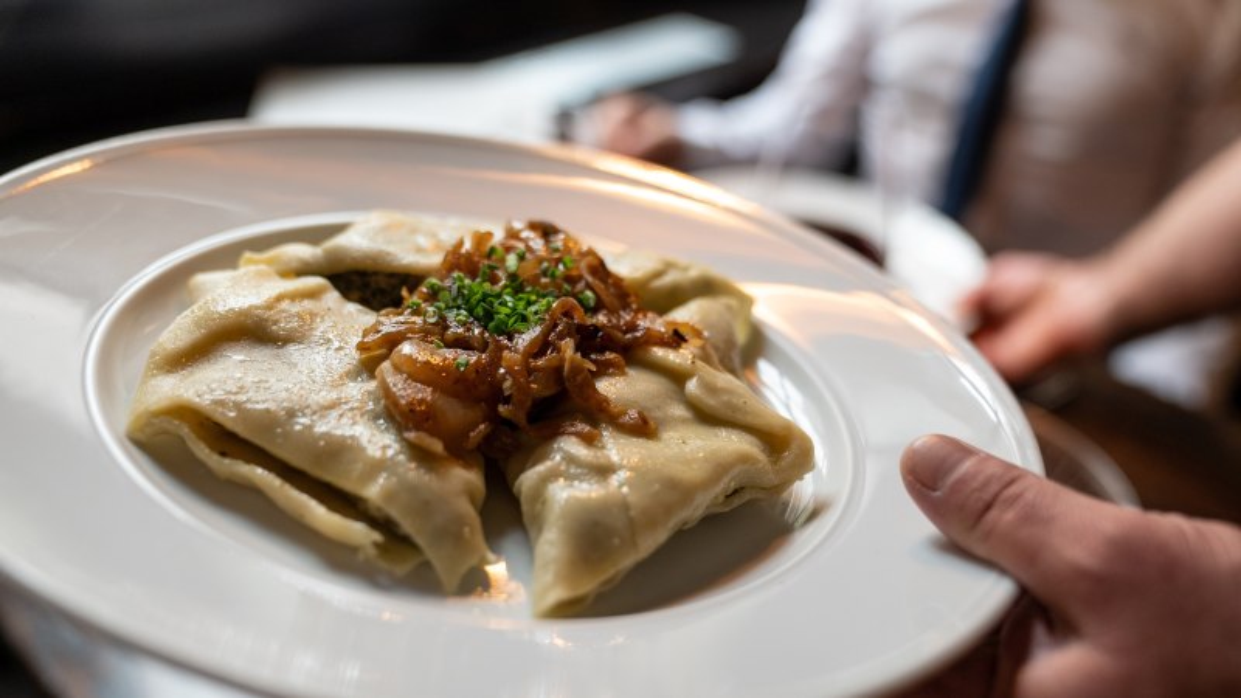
**Question:** the depth at the caramelized onion topping at <512, 343> (mm)?
**Answer:** roughly 384 mm

